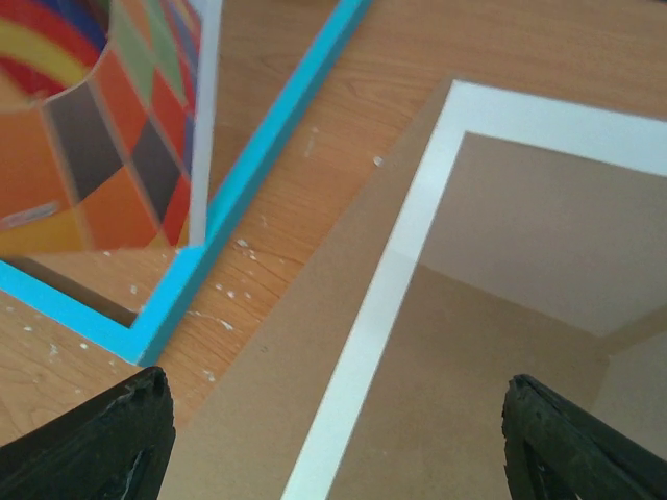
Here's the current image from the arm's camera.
distance from the surface at (x=567, y=426) to the surface at (x=476, y=196) is roughly 26.4 cm
Straight-line distance, the surface at (x=441, y=220) to the surface at (x=245, y=123): 20.6 cm.
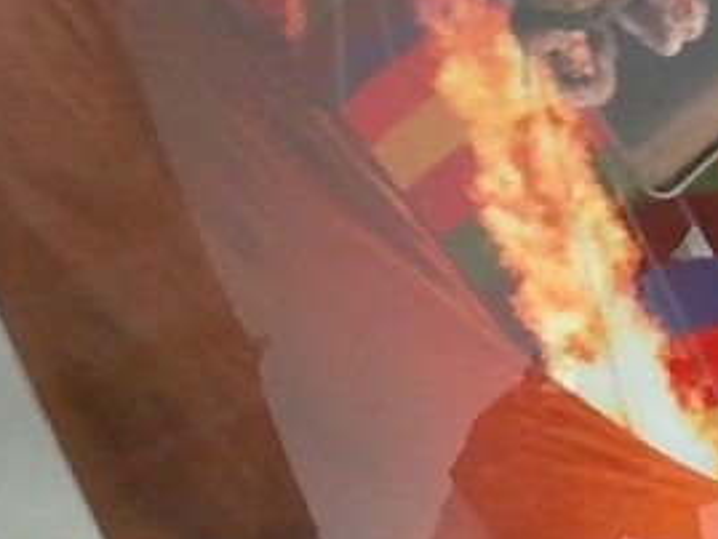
distance from the surface at (x=415, y=158) to the surface at (x=425, y=294) is roughly 1.8 cm
Straight-line distance, the surface at (x=716, y=441) to the surface at (x=652, y=201): 3.8 cm.
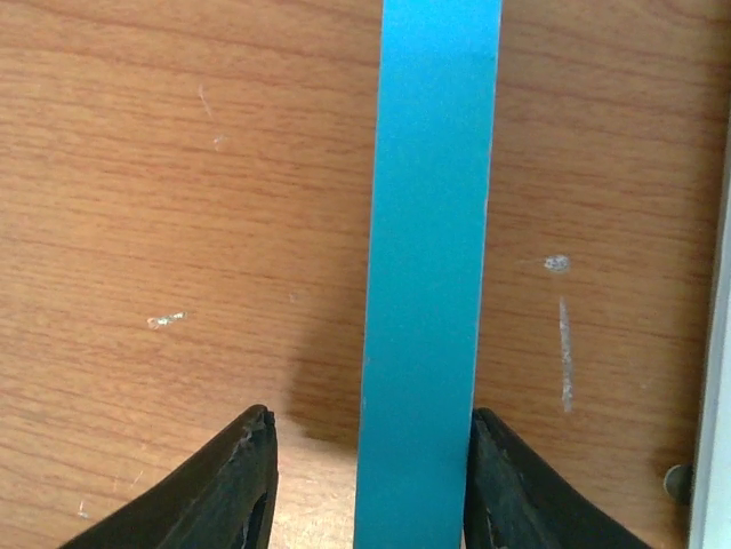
distance from the surface at (x=211, y=245) to the surface at (x=171, y=190) is roughly 1.6 cm
Straight-line distance, the surface at (x=59, y=60) to the surface at (x=350, y=350): 10.0 cm.
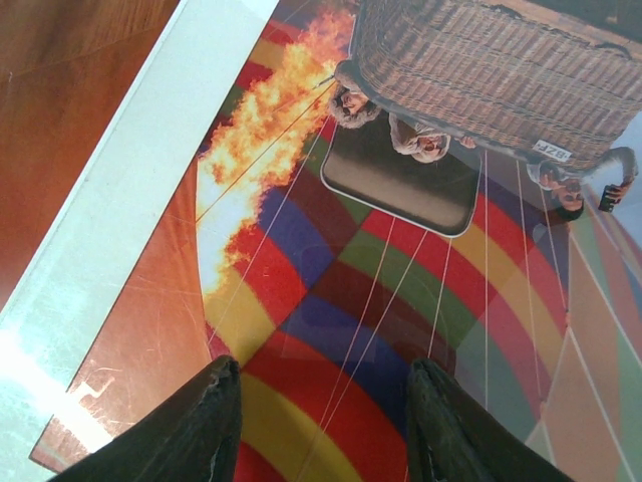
distance from the surface at (x=168, y=149) to the surface at (x=318, y=124) is roughly 4.2 cm
Straight-line distance, the surface at (x=193, y=169) to the surface at (x=336, y=90): 4.5 cm.
